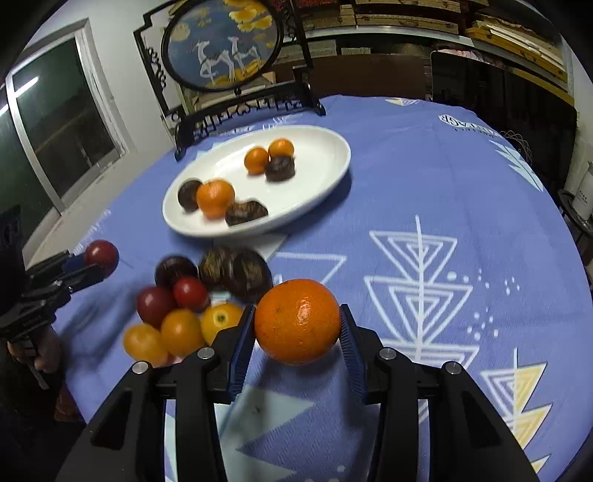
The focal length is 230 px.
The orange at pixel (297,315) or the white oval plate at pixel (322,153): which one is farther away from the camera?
The white oval plate.
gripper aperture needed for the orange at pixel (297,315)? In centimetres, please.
Roughly 4.2 centimetres.
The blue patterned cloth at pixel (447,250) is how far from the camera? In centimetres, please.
Roughly 17.2 centimetres.
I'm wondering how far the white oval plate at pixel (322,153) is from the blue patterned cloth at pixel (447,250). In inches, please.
Roughly 8.2 inches.
